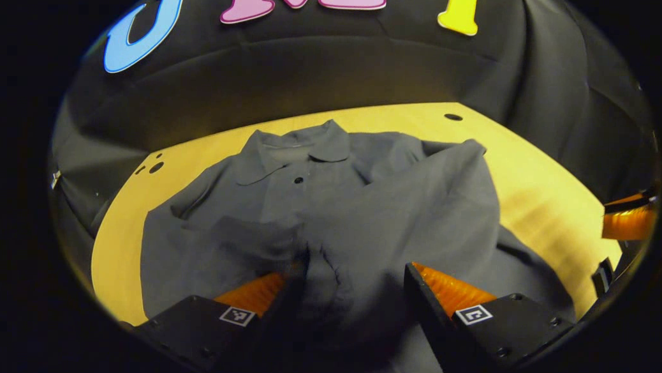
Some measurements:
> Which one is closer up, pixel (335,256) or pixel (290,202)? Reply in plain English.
Depth-wise, of pixel (335,256) and pixel (290,202), the nearer is pixel (335,256).
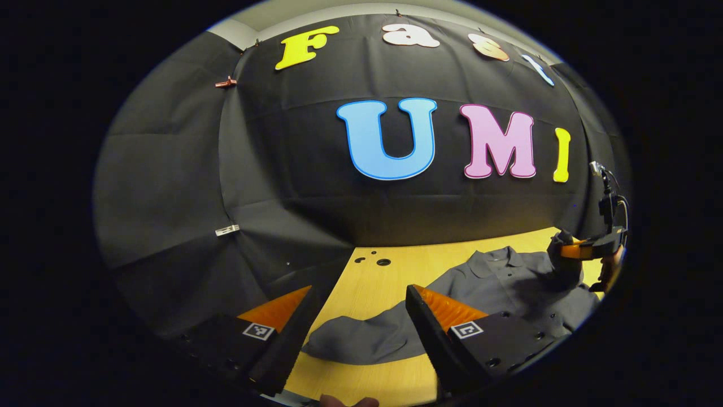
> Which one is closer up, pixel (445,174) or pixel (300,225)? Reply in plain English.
Depth-wise, of pixel (445,174) and pixel (300,225), the nearer is pixel (445,174).
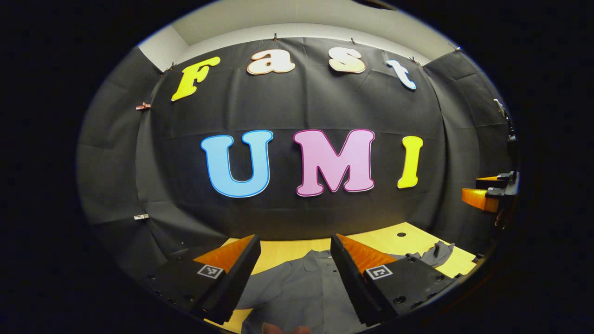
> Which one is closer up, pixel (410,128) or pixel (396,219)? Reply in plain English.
Depth-wise, of pixel (410,128) and pixel (396,219), the nearer is pixel (410,128).
